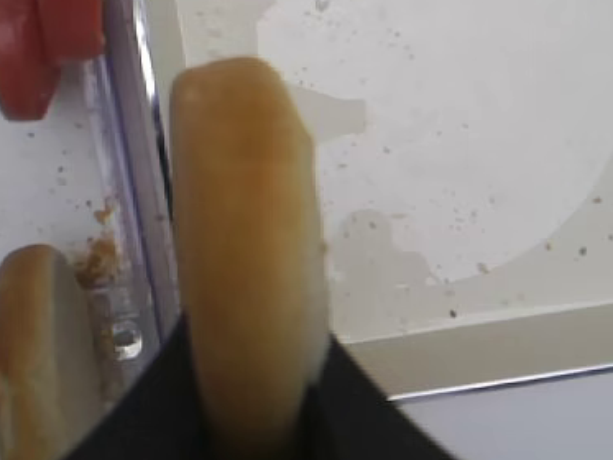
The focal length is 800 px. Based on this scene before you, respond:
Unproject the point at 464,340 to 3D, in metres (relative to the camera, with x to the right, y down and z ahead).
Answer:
(0.051, 0.035, 0.268)

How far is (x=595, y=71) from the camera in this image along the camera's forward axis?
10.01 inches

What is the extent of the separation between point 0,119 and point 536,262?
0.578 feet

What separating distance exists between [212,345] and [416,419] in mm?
206

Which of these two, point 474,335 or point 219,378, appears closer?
point 219,378

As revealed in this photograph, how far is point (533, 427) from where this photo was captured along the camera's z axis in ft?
0.947

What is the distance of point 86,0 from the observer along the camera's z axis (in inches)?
6.95

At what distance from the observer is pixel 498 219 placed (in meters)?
0.264

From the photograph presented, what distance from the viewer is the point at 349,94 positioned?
248 mm

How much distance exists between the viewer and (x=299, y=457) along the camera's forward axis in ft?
0.302

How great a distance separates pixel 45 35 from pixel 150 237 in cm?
8.6

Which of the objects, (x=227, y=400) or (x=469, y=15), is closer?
(x=227, y=400)

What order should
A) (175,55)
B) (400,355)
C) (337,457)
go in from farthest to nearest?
(400,355)
(175,55)
(337,457)

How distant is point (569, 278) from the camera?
0.273 metres

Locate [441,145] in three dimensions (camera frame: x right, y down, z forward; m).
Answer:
(0.042, -0.027, 0.256)

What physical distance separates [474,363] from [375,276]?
4.0cm

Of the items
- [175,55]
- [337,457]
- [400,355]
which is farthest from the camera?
[400,355]

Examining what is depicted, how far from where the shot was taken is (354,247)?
262 mm

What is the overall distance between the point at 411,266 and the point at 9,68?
0.141m

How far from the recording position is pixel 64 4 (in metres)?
0.177

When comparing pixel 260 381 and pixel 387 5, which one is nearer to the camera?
pixel 260 381

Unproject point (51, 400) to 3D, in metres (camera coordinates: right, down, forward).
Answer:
(-0.057, 0.038, 0.179)

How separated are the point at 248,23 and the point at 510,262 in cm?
11.4
